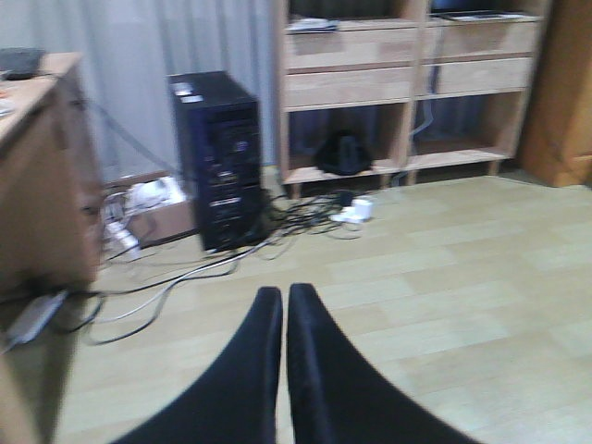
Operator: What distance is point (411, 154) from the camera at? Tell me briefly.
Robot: Close to 235 centimeters.
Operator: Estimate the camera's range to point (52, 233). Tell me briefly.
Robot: The depth is 152 centimeters.
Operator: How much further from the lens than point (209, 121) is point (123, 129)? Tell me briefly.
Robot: I'd say 57 centimeters.
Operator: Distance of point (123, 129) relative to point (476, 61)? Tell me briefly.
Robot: ~162 centimeters
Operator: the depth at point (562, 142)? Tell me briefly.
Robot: Looks like 215 centimeters.
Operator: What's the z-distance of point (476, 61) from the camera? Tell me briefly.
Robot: About 201 centimeters from the camera.
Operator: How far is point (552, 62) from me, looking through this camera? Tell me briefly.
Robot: Point (552, 62) sits about 213 centimeters away.
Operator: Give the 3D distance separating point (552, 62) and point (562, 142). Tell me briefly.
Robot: roughly 38 centimeters
